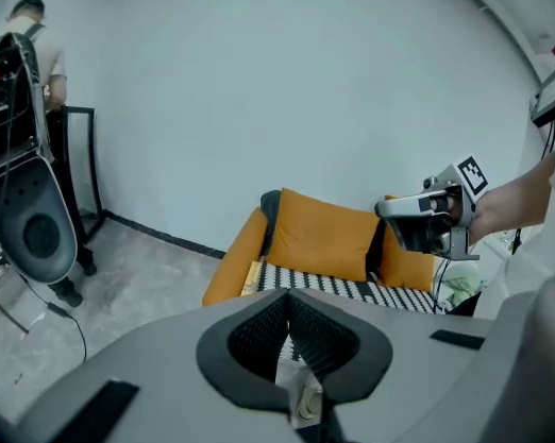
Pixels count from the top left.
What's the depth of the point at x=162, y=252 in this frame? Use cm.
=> approximately 104.5 cm
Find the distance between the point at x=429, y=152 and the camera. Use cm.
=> approximately 70.6 cm
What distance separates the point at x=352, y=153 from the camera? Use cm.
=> approximately 77.1 cm
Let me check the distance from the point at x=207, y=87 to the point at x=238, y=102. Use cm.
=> approximately 20.3 cm
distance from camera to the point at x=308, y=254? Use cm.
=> approximately 70.4 cm
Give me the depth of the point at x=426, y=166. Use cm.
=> approximately 74.6 cm
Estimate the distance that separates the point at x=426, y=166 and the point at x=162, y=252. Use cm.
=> approximately 190.3 cm
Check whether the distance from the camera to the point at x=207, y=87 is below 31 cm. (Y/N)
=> N
